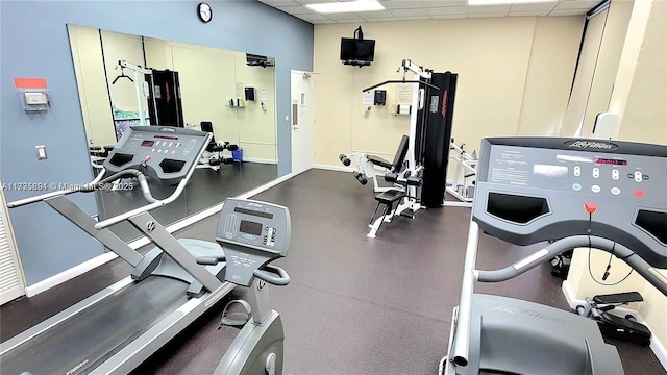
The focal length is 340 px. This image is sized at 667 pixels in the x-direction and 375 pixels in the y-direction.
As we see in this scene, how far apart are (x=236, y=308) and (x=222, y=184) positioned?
310 cm

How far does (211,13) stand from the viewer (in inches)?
168

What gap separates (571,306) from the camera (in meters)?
2.79

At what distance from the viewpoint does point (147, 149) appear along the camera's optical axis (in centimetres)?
235

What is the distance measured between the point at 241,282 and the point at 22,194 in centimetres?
236

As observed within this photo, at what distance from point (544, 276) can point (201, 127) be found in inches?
177

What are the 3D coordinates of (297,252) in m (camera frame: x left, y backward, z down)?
(0.39, -3.67, 0.70)

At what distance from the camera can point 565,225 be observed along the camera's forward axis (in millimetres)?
1321

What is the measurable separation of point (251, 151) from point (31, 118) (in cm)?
342

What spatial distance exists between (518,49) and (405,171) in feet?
10.5

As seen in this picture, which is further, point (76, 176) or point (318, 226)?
point (318, 226)

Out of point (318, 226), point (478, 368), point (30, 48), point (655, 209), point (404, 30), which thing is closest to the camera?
point (655, 209)

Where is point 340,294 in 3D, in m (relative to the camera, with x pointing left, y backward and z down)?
(-0.06, -2.94, 0.92)

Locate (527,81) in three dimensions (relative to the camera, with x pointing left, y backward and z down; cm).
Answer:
(-334, -586, -182)

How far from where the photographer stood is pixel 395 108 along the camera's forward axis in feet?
21.5

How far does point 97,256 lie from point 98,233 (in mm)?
984

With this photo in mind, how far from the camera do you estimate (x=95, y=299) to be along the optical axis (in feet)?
7.91

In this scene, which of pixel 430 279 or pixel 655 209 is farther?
pixel 430 279

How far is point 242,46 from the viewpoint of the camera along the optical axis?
493cm

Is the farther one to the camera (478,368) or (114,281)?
(114,281)

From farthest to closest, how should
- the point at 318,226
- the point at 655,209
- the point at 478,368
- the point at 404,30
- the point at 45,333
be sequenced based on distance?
the point at 404,30 > the point at 318,226 > the point at 45,333 > the point at 478,368 > the point at 655,209

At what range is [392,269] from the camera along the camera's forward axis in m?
3.40

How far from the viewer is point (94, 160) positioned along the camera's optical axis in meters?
3.13
